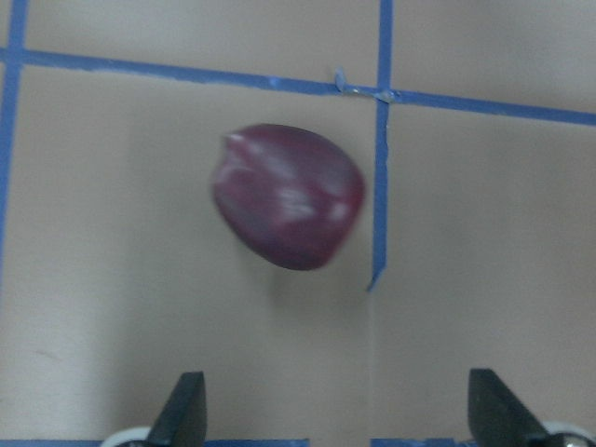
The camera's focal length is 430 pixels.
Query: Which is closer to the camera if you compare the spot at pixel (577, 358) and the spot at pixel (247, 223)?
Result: The spot at pixel (247, 223).
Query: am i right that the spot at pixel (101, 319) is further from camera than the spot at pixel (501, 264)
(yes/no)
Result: No.
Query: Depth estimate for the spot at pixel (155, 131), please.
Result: 28.3 cm.
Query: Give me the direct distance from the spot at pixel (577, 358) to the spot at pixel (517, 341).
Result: 4.9 cm.
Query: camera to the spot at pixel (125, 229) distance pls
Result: 27.4 cm.
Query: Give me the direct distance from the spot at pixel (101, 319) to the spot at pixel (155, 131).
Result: 12.4 cm.
